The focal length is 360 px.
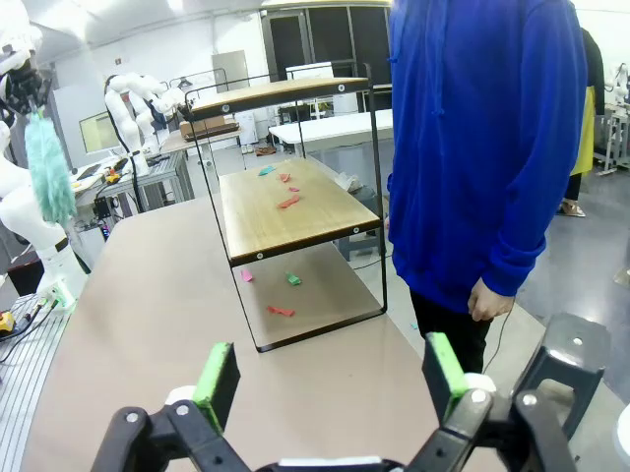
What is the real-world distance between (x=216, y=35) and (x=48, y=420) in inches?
252.07

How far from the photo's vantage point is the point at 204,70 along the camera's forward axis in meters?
5.413

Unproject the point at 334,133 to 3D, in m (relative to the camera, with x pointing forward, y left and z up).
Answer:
(1.903, -0.100, 0.620)

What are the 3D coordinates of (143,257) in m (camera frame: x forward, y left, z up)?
(0.822, 0.436, -0.032)

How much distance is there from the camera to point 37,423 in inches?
14.81

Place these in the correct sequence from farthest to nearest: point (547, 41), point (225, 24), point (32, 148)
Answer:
point (225, 24) → point (32, 148) → point (547, 41)

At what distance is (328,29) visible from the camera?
6.862 metres

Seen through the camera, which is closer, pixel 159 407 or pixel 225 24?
pixel 159 407

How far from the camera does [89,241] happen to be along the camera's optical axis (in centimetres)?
223.3

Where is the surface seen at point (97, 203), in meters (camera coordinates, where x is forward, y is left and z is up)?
(2.235, 1.590, 0.303)

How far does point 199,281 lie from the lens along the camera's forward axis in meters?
0.692

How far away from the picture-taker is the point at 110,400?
42.8cm

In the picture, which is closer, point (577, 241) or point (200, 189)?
point (577, 241)

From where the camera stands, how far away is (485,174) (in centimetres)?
51.2

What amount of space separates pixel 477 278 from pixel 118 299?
722mm

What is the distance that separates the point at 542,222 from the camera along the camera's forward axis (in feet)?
1.482

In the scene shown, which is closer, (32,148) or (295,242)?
(295,242)

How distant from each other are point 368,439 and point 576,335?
0.933 metres

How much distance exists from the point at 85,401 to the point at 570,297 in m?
2.171

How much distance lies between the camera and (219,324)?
0.569 meters

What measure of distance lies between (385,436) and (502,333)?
1411 mm

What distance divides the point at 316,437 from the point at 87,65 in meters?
6.112

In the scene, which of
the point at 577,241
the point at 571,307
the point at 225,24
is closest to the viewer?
the point at 571,307
